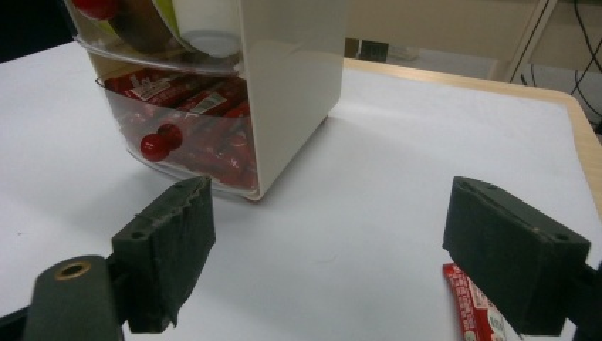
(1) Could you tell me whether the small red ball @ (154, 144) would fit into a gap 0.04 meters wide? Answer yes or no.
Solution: Yes
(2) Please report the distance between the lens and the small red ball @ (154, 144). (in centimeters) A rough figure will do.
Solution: Approximately 18 centimeters
